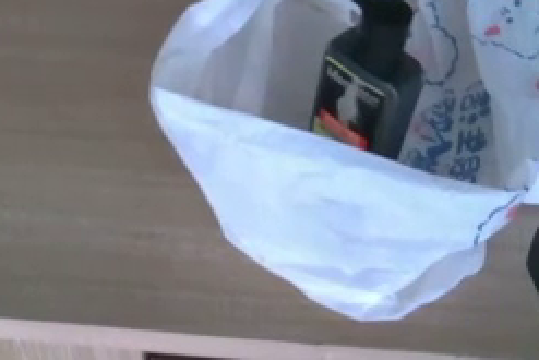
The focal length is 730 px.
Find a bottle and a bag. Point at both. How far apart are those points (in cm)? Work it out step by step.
Bottle: at (372, 73), depth ≈ 45.5 cm
Bag: at (367, 225), depth ≈ 42.4 cm
Gap in the image plane ≈ 9.9 cm
Depth gap = 45.5 − 42.4 = 3.1 cm
Distance = √(gap in the image plane² + depth gap²) = √(9.9² + 3.1²) = 10.4 cm
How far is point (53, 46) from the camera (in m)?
0.62
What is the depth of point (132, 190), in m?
0.53
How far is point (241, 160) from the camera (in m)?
0.42
